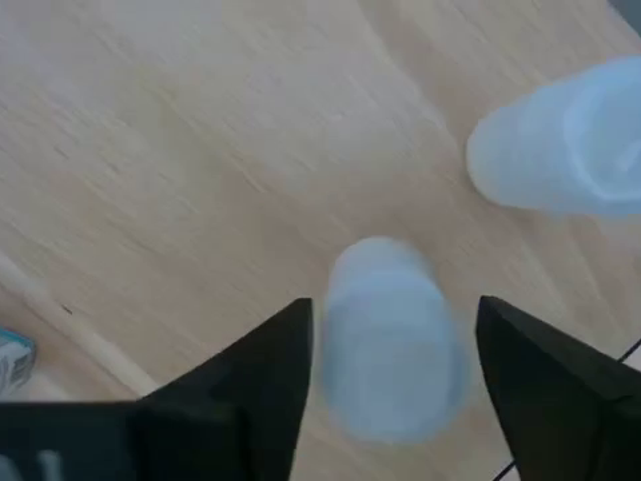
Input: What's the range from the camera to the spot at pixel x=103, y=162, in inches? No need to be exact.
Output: around 6 in
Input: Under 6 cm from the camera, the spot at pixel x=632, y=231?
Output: no
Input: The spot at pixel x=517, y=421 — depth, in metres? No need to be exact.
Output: around 0.08 m
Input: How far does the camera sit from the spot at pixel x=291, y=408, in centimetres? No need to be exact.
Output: around 9 cm
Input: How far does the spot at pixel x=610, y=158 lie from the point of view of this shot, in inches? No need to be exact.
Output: around 3 in
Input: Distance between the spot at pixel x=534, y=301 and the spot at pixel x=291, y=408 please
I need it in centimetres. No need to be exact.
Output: around 10 cm
